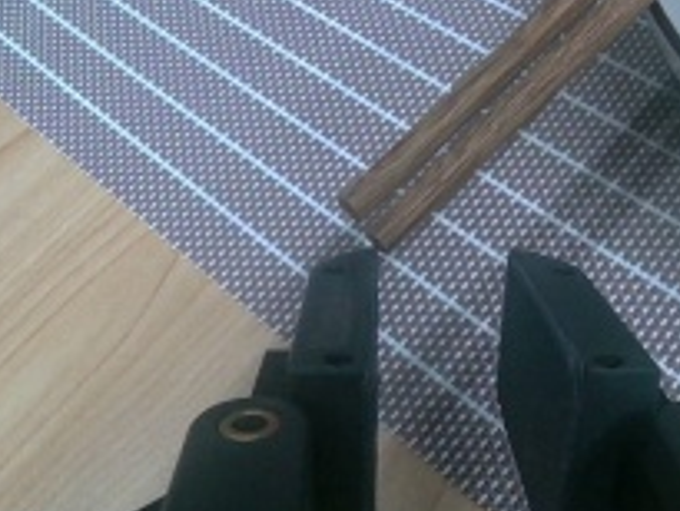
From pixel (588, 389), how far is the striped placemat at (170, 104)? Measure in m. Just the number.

0.125

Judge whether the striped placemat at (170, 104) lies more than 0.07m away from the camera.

yes

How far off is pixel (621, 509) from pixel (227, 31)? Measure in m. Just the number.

0.140

